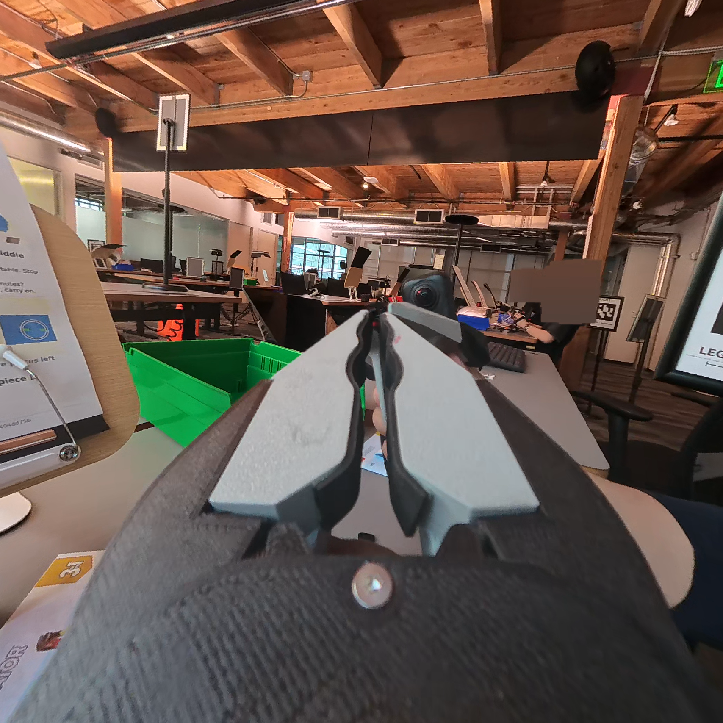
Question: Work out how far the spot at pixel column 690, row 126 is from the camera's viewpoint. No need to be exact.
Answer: about 140 in

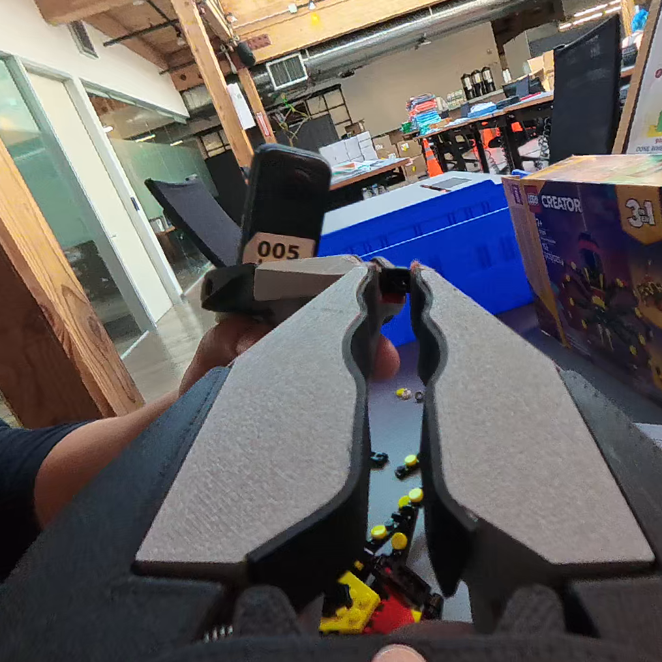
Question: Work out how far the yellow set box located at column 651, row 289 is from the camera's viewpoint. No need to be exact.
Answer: about 10 in

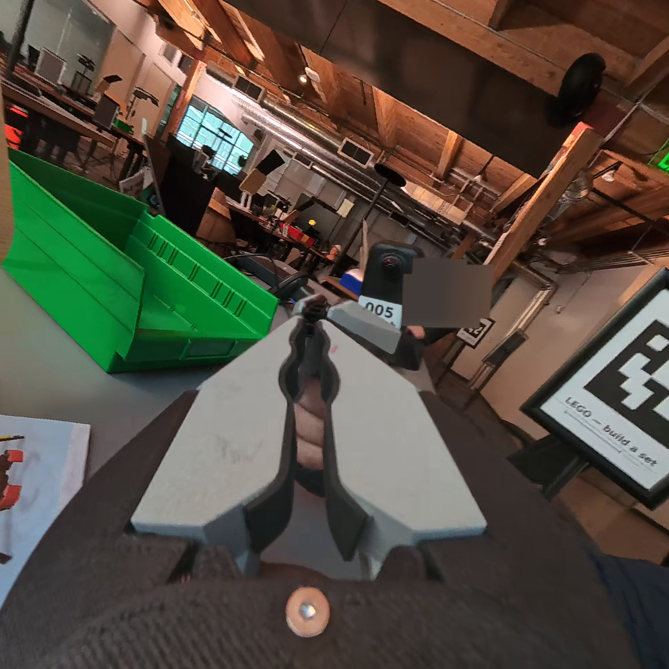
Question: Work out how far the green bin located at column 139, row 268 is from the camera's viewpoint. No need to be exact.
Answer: about 11 in

